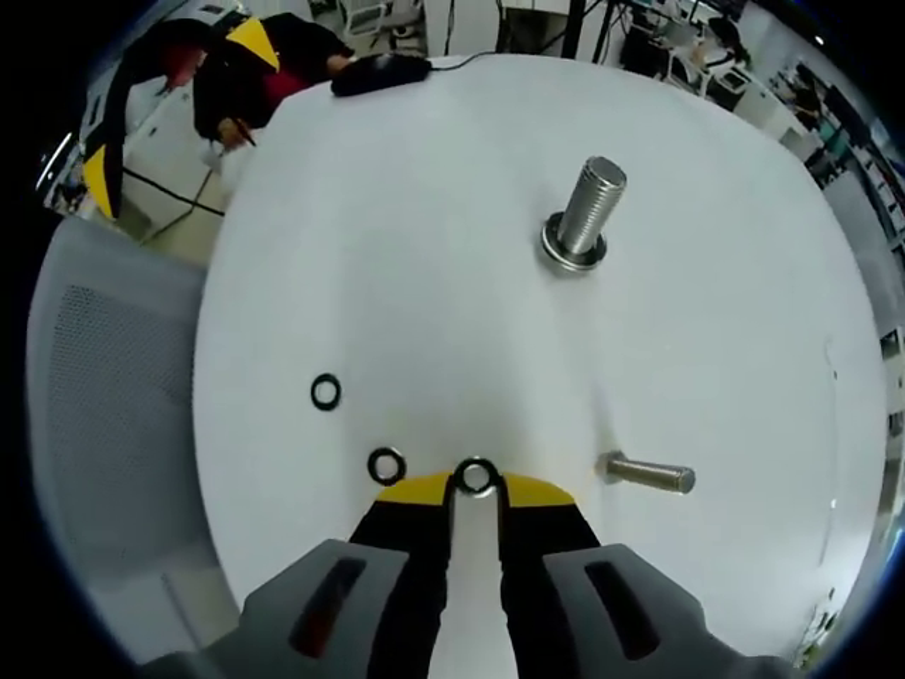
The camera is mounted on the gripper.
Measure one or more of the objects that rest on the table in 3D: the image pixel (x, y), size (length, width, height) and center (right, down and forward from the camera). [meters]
1. silver metal bolt: [615, 467]; [0.013, 0.011, 0.061]; [0.073, 0.052, 0.093] m
2. silver metal bolt: [573, 238]; [0.033, 0.024, 0.067]; [0.059, -0.051, 0.122] m

